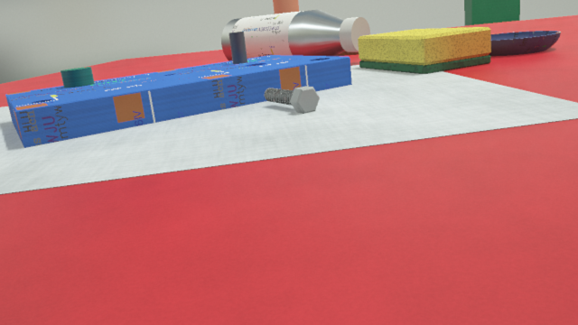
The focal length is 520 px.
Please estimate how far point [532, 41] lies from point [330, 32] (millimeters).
166
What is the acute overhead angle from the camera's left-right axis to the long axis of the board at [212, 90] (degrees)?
30
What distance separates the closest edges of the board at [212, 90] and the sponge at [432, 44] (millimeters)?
51
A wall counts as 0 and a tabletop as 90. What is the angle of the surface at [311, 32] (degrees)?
14
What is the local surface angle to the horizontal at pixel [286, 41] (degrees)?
88
